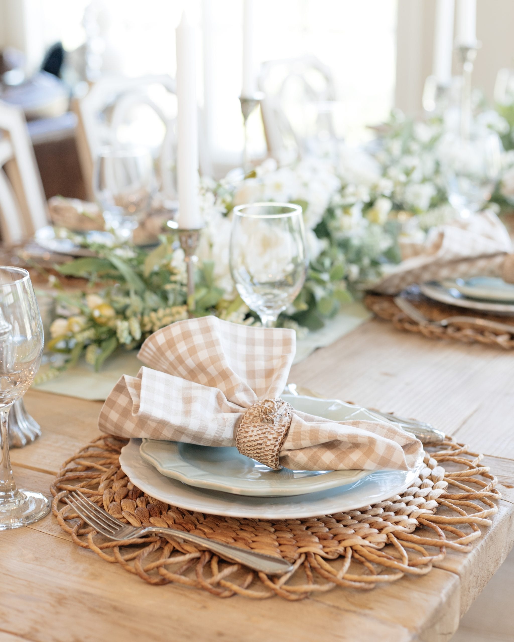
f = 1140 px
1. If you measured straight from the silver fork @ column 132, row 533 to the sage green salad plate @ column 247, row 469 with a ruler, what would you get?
12.5 centimetres
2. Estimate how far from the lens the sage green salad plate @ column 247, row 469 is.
102.7 centimetres
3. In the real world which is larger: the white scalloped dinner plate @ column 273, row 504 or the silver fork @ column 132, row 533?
the white scalloped dinner plate
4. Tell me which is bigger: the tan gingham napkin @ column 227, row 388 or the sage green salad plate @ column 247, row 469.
the tan gingham napkin
